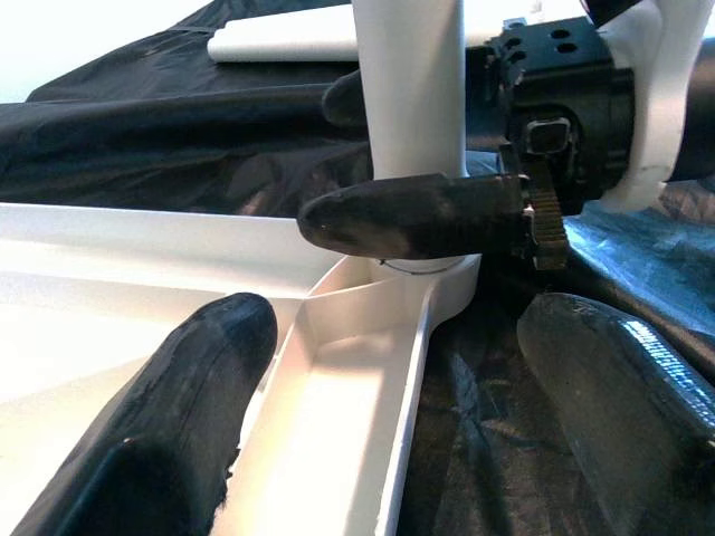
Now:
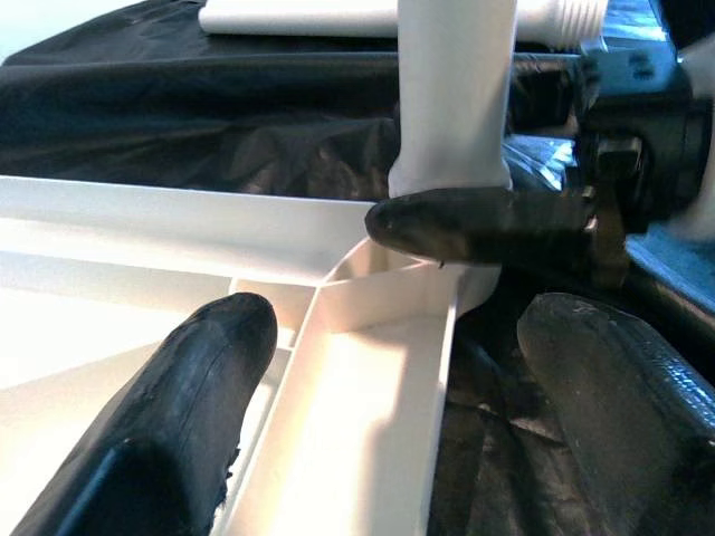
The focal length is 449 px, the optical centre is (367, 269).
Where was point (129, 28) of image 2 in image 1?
[144, 59]
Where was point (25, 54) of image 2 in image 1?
[46, 88]
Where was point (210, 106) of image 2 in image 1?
[213, 133]
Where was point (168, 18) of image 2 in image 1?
[179, 48]
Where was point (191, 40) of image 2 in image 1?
[200, 69]
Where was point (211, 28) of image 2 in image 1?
[219, 57]
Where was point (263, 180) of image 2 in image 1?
[260, 201]
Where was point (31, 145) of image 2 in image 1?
[52, 174]
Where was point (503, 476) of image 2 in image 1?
[470, 472]
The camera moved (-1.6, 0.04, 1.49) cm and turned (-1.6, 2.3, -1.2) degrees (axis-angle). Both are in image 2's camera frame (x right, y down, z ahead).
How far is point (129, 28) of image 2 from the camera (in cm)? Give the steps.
Match in image 1: (144, 59)
Lens distortion: too large to triangulate
Estimated depth ≈ 50.2 cm
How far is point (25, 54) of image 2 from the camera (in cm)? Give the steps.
Match in image 1: (46, 88)
Lens distortion: too large to triangulate
Estimated depth ≈ 46.9 cm
